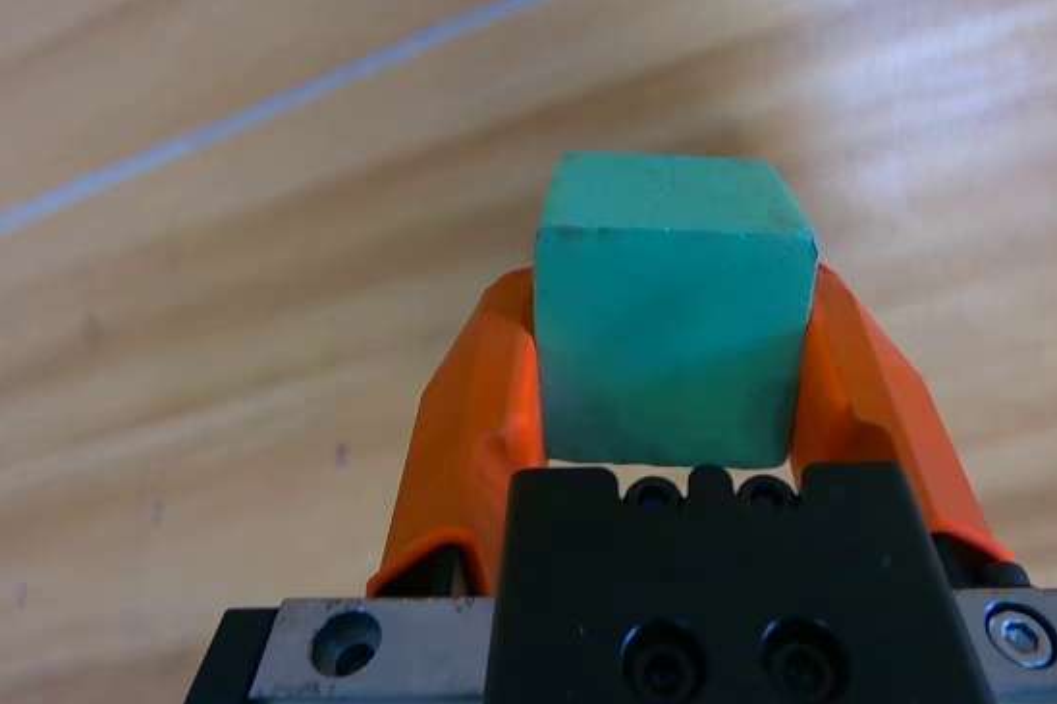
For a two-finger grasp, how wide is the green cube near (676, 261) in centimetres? 4.0 centimeters
